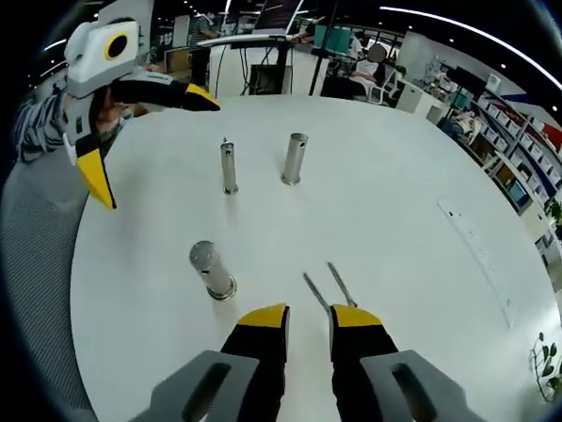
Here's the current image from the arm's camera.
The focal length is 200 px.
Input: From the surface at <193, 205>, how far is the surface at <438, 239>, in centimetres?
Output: 32.8 centimetres
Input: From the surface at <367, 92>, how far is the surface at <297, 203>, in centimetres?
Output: 230.2 centimetres
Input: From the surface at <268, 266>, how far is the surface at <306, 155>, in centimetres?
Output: 18.7 centimetres
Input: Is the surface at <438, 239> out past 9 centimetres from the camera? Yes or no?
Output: Yes
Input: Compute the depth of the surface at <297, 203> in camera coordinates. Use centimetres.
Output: 23.1 centimetres
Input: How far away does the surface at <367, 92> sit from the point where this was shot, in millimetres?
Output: 1833 millimetres
